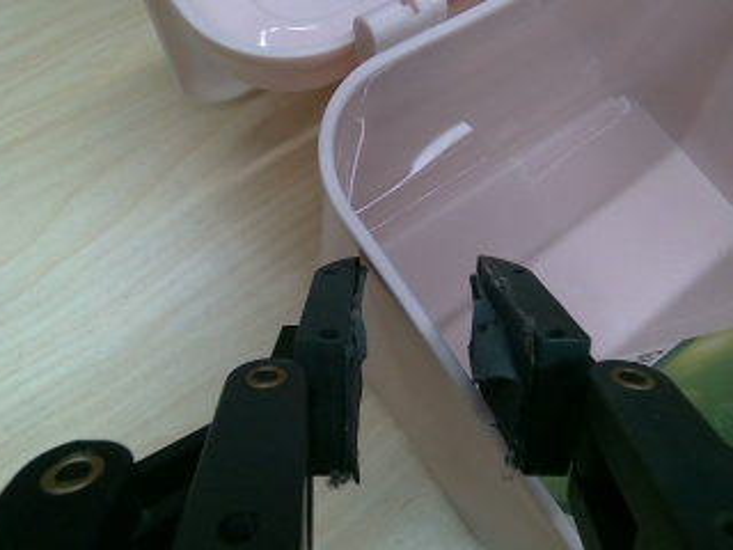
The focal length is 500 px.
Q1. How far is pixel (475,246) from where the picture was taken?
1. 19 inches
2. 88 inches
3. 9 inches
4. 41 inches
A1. 3

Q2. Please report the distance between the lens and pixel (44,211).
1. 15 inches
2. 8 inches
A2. 2

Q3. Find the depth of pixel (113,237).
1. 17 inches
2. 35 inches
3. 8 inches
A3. 3

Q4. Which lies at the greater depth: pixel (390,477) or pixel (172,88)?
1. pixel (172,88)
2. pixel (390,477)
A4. 1

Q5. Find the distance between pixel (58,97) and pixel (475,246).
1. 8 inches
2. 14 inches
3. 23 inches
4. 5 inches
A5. 1

